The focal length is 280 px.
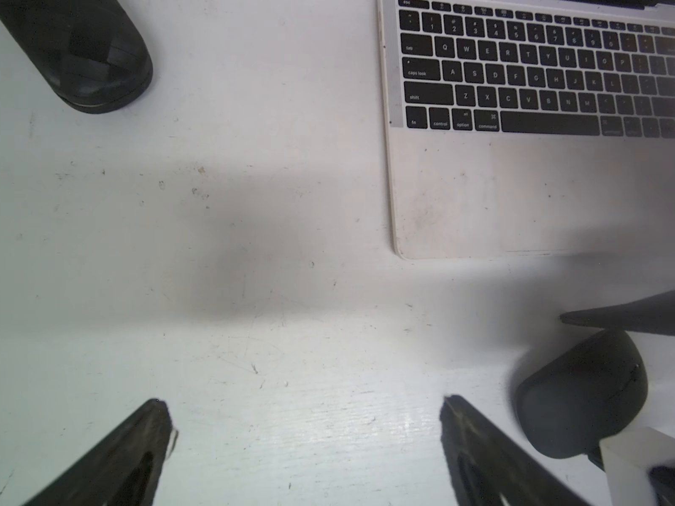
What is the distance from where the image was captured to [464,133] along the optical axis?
0.756ft

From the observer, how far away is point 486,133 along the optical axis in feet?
0.77

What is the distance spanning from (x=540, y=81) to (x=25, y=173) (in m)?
0.38

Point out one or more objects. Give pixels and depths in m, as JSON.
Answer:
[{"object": "long black rounded case", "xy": [81, 53], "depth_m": 0.143}]

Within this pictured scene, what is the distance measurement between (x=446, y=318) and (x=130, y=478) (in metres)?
0.20

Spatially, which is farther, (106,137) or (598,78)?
(598,78)

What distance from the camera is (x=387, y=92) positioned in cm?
21.7

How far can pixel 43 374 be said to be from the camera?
0.15 m

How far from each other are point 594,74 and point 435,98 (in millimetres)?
153

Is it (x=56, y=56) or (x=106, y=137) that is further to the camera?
(x=106, y=137)

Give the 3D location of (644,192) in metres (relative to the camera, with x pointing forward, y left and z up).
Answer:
(0.270, -0.257, 0.048)

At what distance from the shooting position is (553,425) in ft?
0.69

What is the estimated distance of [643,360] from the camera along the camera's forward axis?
255 mm

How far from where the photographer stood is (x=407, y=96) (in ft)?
0.72

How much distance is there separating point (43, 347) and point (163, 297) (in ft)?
0.24

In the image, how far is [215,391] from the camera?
0.18 meters

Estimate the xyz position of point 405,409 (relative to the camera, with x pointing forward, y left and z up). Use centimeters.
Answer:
(20.6, -4.6, -10.2)

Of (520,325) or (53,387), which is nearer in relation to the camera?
(53,387)
